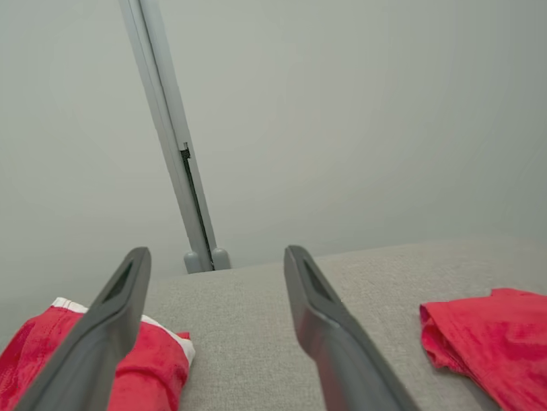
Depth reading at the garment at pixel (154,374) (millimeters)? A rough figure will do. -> 222 mm
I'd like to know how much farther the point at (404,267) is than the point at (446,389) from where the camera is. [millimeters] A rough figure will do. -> 166 mm
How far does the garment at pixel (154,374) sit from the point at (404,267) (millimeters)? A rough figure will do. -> 307 mm
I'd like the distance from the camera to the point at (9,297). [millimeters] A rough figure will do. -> 806 mm
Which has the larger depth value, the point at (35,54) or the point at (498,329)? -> the point at (35,54)
